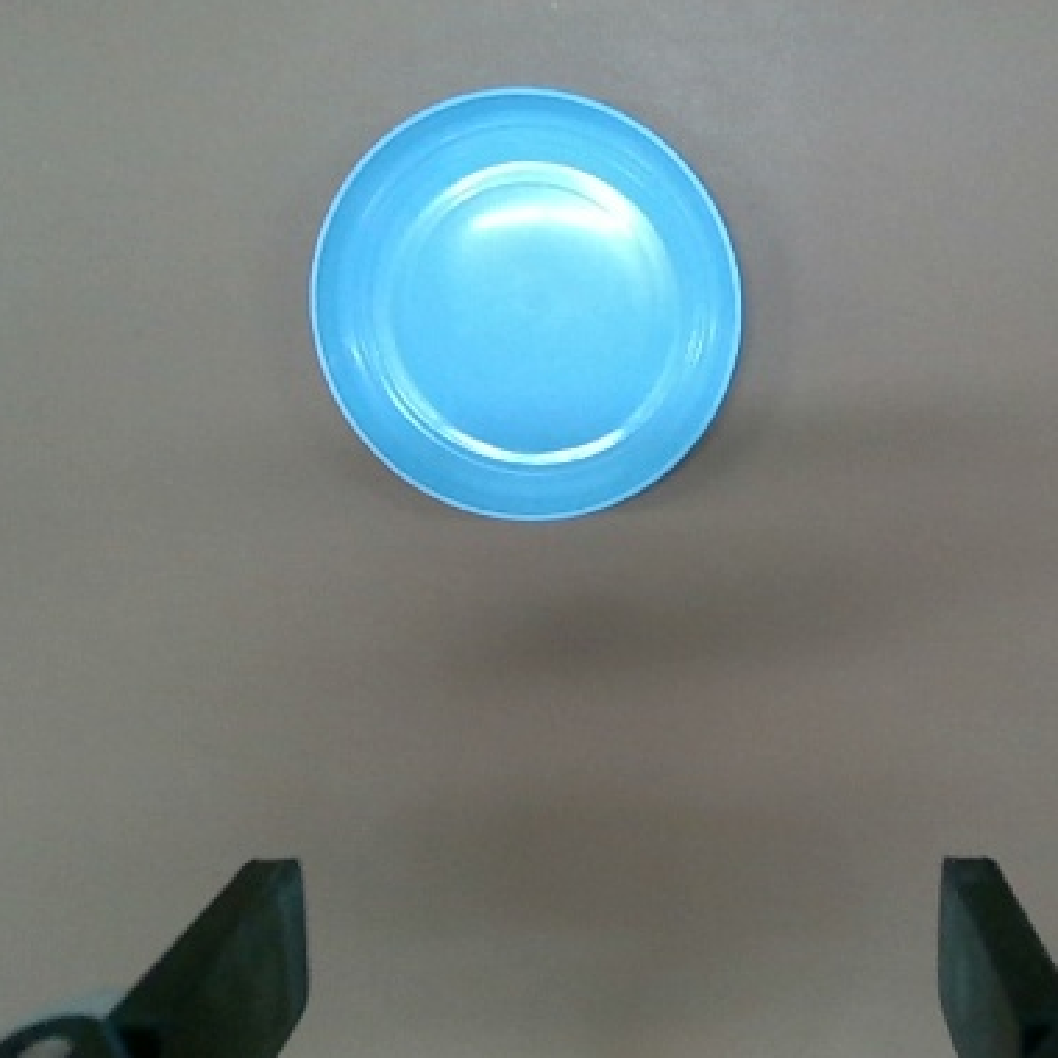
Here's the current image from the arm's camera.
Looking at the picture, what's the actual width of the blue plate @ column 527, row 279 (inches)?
7.7 inches

